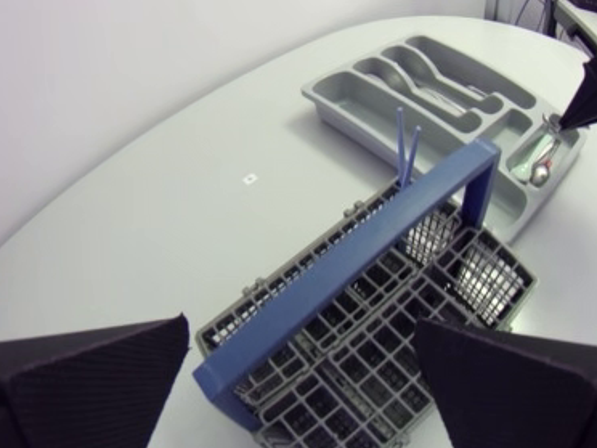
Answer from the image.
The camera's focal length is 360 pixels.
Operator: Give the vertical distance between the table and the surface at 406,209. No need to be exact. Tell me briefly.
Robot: Measured up from the table, the surface at 406,209 is at 9 inches.
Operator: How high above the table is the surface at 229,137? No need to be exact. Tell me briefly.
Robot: The surface at 229,137 is 0 inches above the table.
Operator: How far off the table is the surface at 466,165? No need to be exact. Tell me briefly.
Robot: Measured up from the table, the surface at 466,165 is at 8 inches.
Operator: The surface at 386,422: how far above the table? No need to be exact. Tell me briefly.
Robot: Relative to the table, the height of the surface at 386,422 is 5 inches.
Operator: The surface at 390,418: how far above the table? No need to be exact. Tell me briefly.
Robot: Measured up from the table, the surface at 390,418 is at 4 inches.
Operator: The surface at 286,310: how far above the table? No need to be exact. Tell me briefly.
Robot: Measured up from the table, the surface at 286,310 is at 8 inches.
